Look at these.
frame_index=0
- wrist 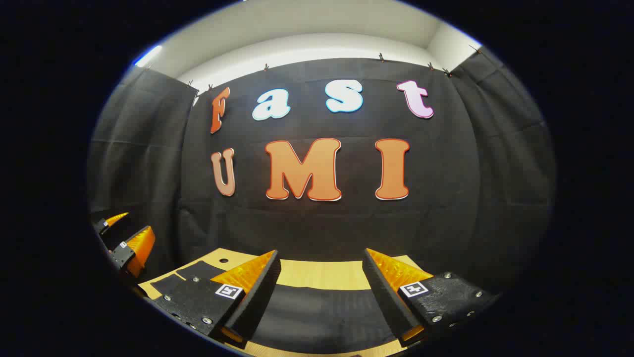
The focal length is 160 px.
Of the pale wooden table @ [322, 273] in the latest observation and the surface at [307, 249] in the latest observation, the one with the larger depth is the surface at [307, 249] in the latest observation.
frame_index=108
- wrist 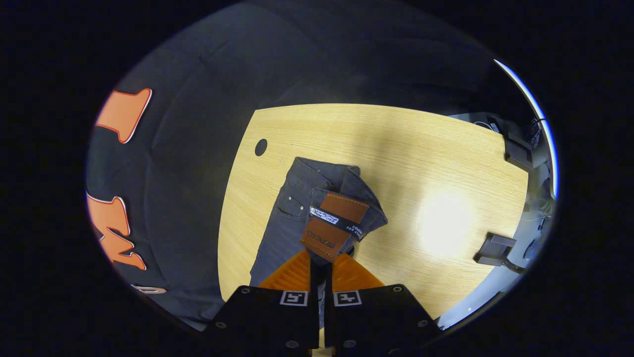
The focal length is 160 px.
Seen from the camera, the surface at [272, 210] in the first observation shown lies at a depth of 0.74 m.
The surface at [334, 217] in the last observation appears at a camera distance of 0.13 m.
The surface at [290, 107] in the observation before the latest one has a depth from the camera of 0.72 m.
